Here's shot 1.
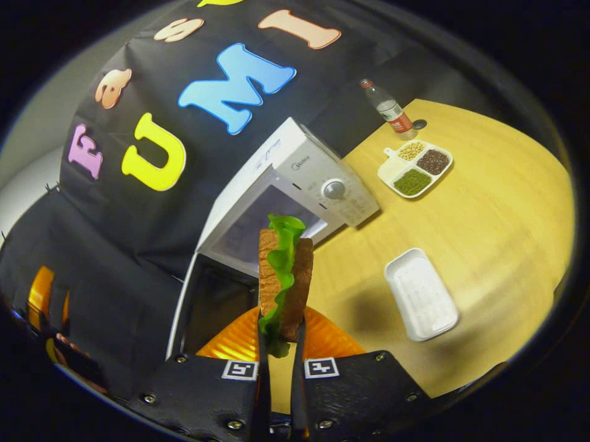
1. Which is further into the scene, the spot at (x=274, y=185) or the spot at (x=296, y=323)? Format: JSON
{"answer": "spot at (x=274, y=185)"}
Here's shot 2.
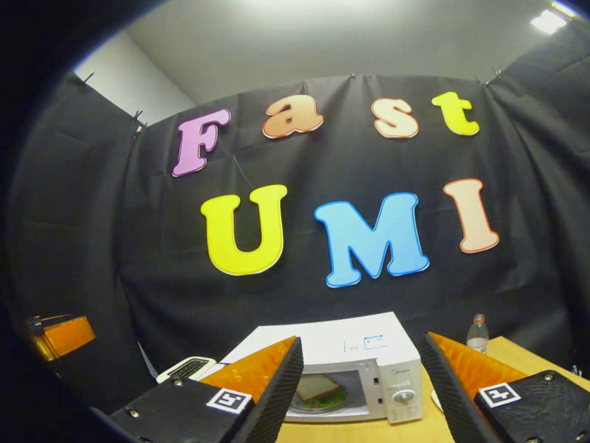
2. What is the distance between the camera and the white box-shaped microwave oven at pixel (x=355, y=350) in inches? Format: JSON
{"answer_in": 15.2}
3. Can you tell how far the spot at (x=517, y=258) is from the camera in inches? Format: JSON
{"answer_in": 22.2}
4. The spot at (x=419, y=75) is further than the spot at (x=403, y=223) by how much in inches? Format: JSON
{"answer_in": 4.4}
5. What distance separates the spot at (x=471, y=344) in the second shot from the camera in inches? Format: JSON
{"answer_in": 15.5}
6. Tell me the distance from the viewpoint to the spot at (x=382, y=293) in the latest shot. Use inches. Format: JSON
{"answer_in": 26.7}
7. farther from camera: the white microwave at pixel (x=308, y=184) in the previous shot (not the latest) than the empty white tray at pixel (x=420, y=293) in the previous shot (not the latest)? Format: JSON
{"answer": true}
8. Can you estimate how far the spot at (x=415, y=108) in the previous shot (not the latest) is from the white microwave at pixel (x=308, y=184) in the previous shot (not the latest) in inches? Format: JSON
{"answer_in": 20.4}
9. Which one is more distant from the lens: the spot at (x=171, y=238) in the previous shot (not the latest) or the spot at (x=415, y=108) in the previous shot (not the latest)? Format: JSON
{"answer": "spot at (x=171, y=238) in the previous shot (not the latest)"}
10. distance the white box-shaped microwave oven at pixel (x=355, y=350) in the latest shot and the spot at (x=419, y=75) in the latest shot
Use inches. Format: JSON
{"answer_in": 49.9}
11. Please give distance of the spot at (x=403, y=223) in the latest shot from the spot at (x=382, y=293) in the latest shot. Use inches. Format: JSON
{"answer_in": 10.6}
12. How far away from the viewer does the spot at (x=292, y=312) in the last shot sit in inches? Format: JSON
{"answer_in": 27.4}
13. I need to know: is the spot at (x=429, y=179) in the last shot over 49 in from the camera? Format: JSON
{"answer": false}
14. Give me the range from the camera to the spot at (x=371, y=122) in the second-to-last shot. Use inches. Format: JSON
{"answer_in": 22.1}
